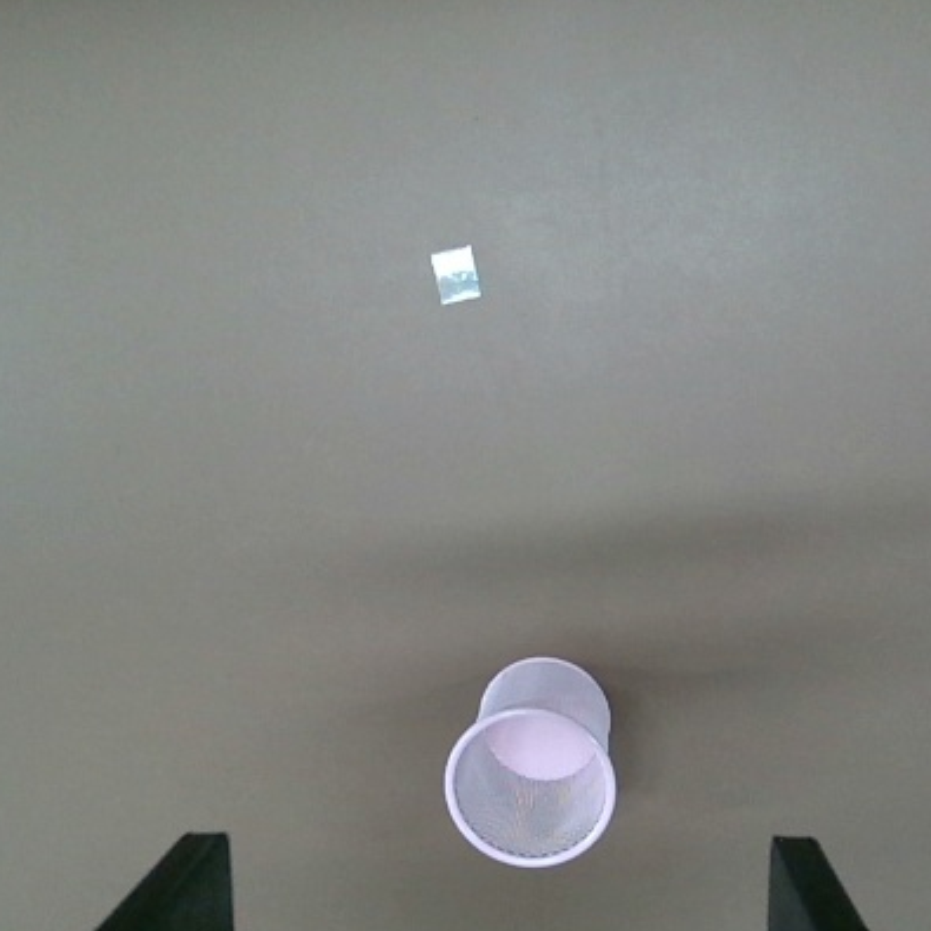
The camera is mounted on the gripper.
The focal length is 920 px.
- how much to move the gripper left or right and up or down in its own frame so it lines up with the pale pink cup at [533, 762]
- Left: 0.3 inches and down: 5.1 inches.
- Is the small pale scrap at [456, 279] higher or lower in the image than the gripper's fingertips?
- Higher.
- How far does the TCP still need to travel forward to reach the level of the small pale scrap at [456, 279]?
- 15.1 inches.
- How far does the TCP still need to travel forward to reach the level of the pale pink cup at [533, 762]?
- 15.7 inches.
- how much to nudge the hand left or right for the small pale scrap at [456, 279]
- Left: 2.0 inches.
